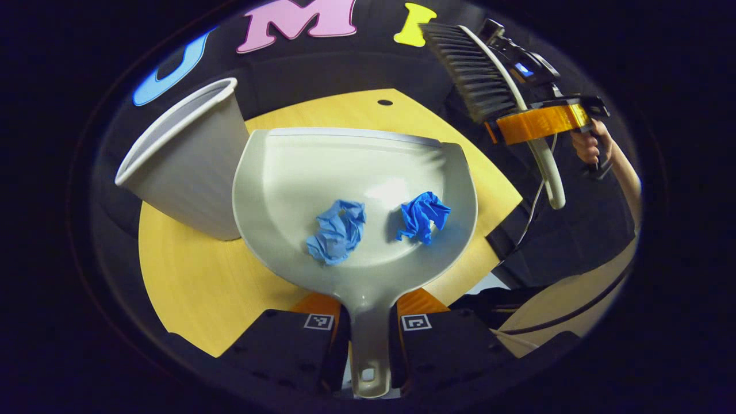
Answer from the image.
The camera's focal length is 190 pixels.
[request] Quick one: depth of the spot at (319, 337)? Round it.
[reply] 6 centimeters
